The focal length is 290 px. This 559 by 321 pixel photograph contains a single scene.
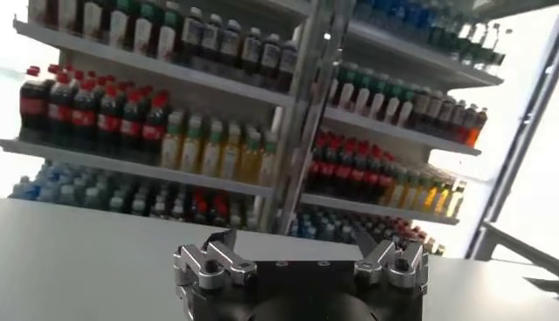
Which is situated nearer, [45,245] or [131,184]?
[45,245]

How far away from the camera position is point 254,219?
1179 millimetres

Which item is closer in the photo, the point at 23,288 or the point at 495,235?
the point at 23,288

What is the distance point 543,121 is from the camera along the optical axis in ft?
7.27

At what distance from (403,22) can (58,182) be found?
150.1 cm

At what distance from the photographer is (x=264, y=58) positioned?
1067 mm

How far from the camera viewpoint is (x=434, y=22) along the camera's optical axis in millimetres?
1235

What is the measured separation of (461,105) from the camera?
4.338 ft

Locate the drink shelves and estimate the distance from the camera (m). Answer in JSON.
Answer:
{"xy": [263, 113], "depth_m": 1.416}

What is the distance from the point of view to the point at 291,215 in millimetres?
1077

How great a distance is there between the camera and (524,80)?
2.07 m

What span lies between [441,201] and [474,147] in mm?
326

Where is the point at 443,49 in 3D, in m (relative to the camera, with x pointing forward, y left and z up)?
(1.295, -0.735, 0.519)

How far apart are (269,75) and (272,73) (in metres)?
0.01

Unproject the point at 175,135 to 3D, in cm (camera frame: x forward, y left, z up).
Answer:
(102.7, 38.1, 9.9)

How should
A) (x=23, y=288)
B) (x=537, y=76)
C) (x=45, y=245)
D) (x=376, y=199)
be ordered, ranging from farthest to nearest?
(x=537, y=76), (x=376, y=199), (x=45, y=245), (x=23, y=288)

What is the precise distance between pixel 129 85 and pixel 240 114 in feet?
1.60

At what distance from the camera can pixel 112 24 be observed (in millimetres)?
915
